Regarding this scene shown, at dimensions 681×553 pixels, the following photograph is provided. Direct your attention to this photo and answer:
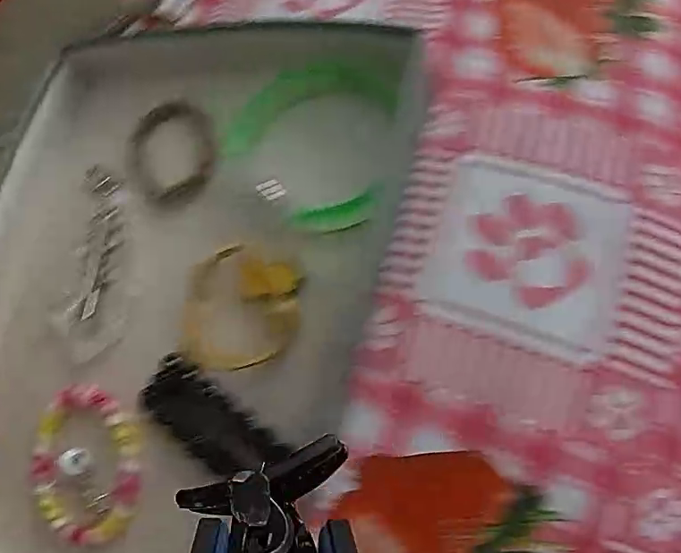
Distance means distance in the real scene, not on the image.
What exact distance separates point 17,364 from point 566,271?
0.863 feet

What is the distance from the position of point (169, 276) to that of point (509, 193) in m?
0.148

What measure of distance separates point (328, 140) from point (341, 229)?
0.143 ft

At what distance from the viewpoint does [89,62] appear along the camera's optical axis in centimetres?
28.0

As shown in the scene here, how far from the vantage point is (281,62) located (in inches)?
9.73

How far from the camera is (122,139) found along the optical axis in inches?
10.74

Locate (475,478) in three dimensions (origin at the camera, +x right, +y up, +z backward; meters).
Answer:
(0.050, -0.070, -0.183)

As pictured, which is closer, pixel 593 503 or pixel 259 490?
pixel 259 490

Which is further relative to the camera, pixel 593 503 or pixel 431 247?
pixel 431 247

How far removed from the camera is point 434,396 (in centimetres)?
19.6

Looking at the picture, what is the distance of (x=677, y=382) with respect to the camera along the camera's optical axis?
6.82 inches

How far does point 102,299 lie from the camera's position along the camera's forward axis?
24.3cm

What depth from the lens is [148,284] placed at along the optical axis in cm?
23.8

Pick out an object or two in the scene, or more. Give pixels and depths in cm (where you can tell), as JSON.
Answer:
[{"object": "strawberry tablecloth", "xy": [642, 325], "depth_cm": 18.3}, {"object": "pink-and-yellow bead bracelet", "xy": [88, 465]}, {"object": "small black clip", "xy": [263, 495], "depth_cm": 11.3}]

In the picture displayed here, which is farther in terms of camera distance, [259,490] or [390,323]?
[390,323]

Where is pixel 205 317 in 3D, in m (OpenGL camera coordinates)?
(-0.056, -0.016, -0.224)

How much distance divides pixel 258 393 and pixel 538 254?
0.398 feet

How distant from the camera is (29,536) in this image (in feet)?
0.720
